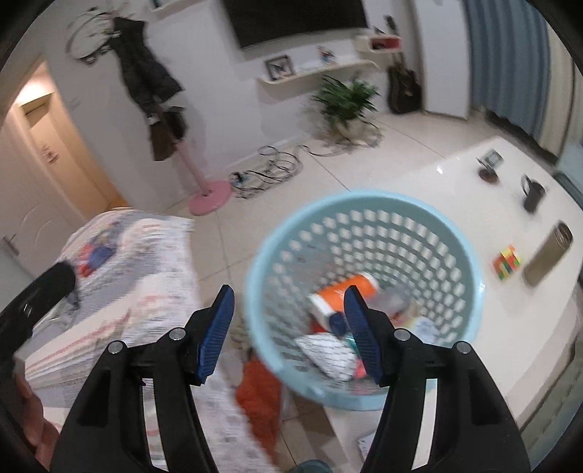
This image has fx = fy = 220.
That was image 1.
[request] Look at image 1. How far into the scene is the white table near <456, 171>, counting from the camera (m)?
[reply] 0.613 m.
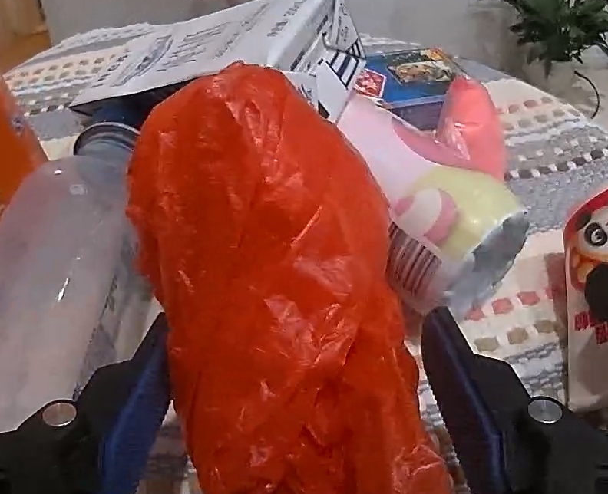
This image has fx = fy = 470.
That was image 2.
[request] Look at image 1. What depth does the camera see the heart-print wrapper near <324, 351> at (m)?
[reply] 0.283 m.
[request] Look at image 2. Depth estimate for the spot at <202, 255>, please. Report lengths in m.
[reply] 0.095 m.
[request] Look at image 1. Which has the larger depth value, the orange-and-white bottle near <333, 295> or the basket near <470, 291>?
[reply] The orange-and-white bottle.
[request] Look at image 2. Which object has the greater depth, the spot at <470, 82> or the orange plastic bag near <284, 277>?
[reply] The spot at <470, 82>.
